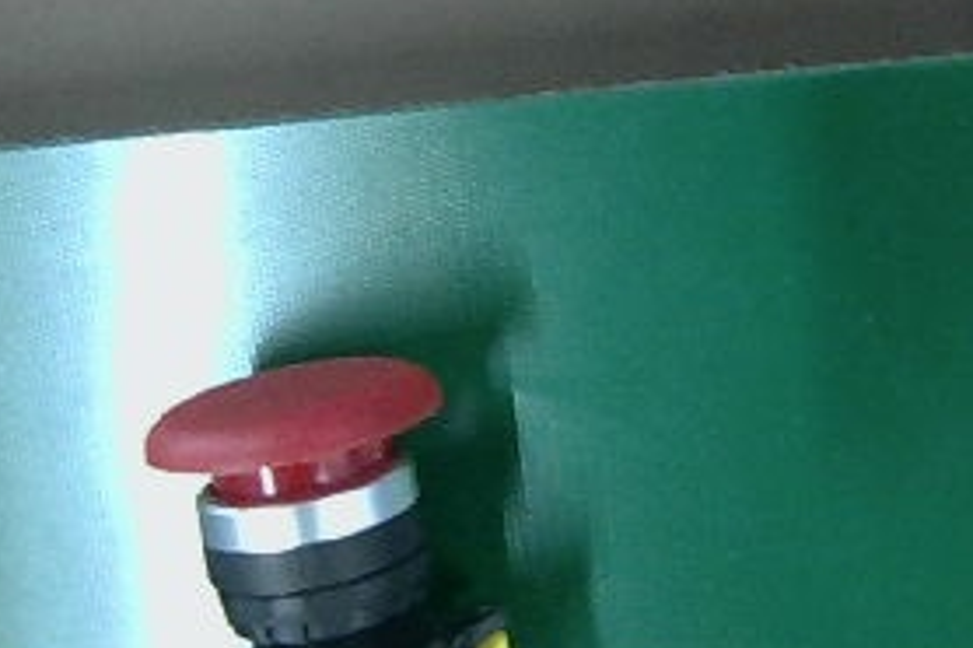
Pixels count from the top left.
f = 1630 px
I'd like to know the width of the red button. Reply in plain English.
Probably around 1.7cm.
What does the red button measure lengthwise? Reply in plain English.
Looks like 3.9cm.
